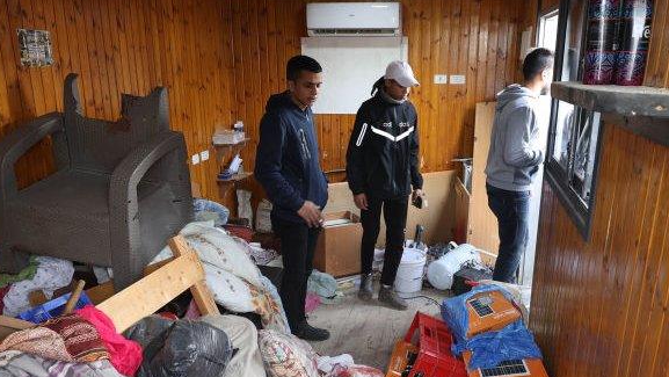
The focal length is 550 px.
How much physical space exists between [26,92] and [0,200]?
2.34 feet

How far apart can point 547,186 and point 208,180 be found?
3387 mm

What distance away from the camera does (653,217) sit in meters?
1.37

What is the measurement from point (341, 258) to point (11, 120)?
2.48 meters

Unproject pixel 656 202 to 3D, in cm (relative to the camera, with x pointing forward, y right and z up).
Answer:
(135, 82, -3)

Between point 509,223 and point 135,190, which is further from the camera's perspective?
point 509,223

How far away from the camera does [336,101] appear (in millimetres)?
5783

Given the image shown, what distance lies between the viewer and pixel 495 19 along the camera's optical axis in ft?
17.9

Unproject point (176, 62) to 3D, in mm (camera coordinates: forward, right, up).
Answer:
(4927, -1309, 1049)

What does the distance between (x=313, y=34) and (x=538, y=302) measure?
3.68 m

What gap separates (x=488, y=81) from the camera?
5585 millimetres

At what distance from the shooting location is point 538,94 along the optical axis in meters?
3.26

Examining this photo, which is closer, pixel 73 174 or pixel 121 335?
pixel 121 335

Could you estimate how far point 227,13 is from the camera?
5.87 m

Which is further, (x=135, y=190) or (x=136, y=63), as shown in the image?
(x=136, y=63)

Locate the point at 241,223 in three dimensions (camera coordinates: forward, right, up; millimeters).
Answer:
(5347, -865, -342)

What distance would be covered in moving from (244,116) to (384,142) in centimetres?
268

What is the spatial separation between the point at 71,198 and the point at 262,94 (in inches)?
138

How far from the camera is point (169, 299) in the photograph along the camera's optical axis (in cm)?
241

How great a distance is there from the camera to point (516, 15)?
5.41 meters

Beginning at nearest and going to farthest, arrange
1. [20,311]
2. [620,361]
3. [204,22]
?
1. [620,361]
2. [20,311]
3. [204,22]

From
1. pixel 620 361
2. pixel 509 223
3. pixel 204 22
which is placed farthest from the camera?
pixel 204 22

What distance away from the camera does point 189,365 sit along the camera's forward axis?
1.88 meters
